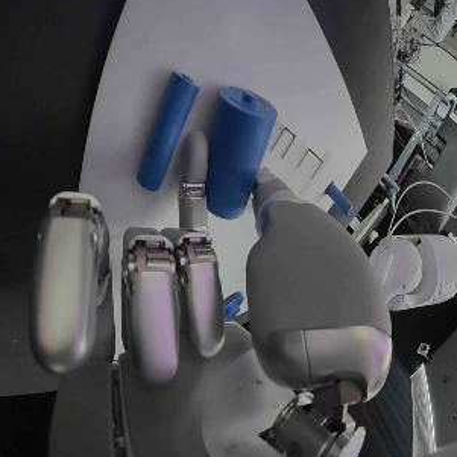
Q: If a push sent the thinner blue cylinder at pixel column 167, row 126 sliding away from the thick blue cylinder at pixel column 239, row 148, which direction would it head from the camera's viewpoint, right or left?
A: left
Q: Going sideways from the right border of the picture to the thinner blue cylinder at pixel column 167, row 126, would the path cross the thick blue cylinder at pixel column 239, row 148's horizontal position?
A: yes
